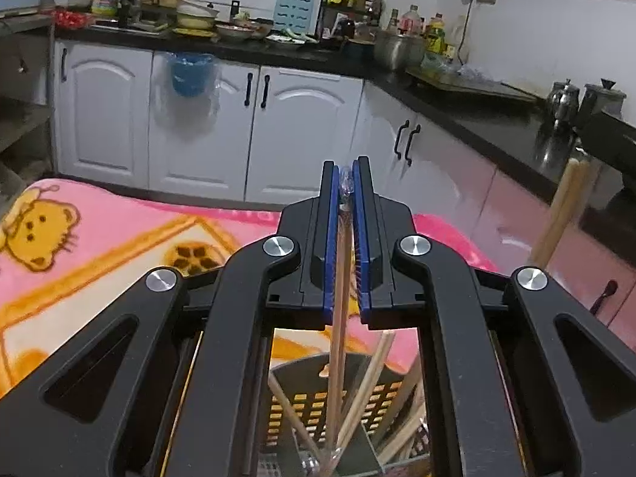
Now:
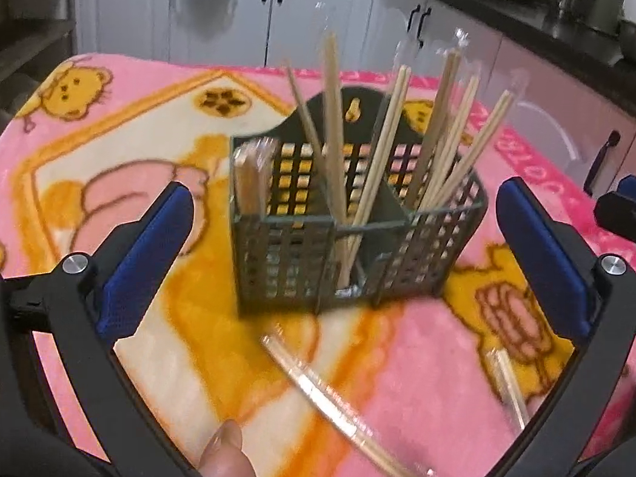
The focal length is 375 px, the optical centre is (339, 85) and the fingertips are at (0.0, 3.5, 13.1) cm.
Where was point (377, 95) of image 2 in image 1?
[355, 356]
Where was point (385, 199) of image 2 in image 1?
[358, 442]
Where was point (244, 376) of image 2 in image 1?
out of view
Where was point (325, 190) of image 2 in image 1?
[295, 436]
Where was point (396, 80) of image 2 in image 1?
[377, 346]
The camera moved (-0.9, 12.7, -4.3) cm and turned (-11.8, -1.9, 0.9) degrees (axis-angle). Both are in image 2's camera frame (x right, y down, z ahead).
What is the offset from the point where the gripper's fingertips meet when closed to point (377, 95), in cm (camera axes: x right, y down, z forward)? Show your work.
Match in image 1: (355, 356)
Lens distortion: too large to triangulate
Depth ~ 27.5 cm
Right of the camera = (x - centre x) * depth / focal length = (377 - 339) * 27.5 / 375 = 2.8 cm
Down from the camera = (y - centre y) * depth / focal length = (95 - 85) * 27.5 / 375 = 0.7 cm
Offset = (right, down, depth) - fingertips = (2.8, 0.7, 27.5) - (0.0, 3.5, 13.1) = (2.8, -2.8, 14.4) cm
Between the fingers? no
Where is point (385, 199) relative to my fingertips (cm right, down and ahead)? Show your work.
Match in image 1: (358, 442)
Lens distortion: too large to triangulate
Depth ~ 26.1 cm
Right of the camera ~ 3.4 cm
Down from the camera ~ 8.2 cm
Offset = (right, down, depth) - fingertips = (3.4, 8.2, 26.1) - (0.0, 3.5, 13.1) = (3.4, 4.7, 13.0) cm
Between the fingers? no
